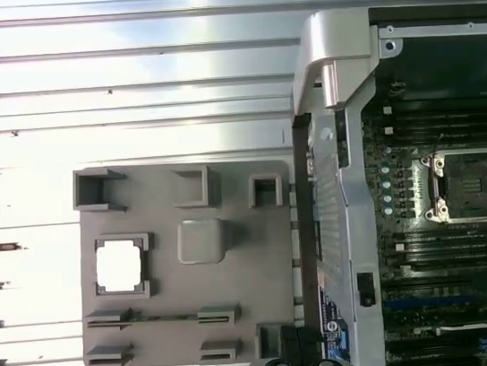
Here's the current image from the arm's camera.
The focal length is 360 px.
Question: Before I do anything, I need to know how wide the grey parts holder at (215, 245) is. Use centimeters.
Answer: 21.7cm

